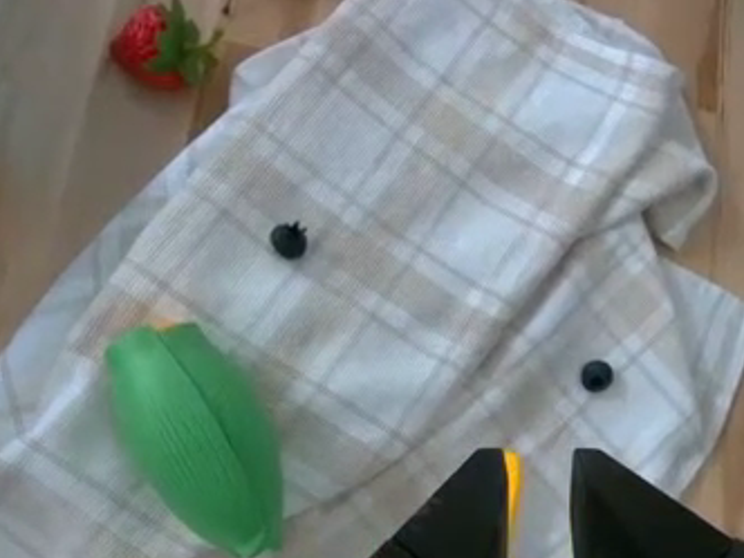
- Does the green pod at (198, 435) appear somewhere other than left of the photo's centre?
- No.
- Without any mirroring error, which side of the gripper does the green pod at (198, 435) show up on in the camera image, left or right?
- Left.
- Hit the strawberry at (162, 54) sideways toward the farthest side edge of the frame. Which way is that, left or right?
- Right.
